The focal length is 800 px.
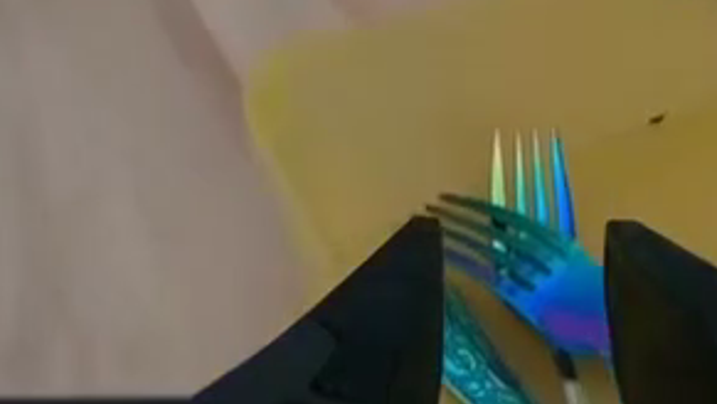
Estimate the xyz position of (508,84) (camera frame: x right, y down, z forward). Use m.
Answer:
(0.045, -0.035, 0.231)

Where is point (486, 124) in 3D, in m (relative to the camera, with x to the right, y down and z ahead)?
(0.039, -0.023, 0.236)

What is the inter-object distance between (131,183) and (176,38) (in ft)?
0.22

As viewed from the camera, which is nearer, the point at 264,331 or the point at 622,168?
the point at 264,331

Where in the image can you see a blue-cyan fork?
[535, 230]

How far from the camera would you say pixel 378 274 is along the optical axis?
3.41 inches

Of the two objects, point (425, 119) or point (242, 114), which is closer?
point (425, 119)

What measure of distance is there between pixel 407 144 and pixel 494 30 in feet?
0.13

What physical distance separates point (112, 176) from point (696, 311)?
202 millimetres

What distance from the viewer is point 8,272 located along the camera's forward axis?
0.23m

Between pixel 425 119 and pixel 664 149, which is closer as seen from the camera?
pixel 425 119

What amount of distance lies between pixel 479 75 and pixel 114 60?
0.13 m

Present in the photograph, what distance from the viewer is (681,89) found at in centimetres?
26.0

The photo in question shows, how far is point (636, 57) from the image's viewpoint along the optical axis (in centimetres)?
24.7

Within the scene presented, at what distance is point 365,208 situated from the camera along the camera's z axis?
23.2cm

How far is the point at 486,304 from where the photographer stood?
0.21m

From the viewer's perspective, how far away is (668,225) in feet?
0.75

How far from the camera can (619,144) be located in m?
0.25
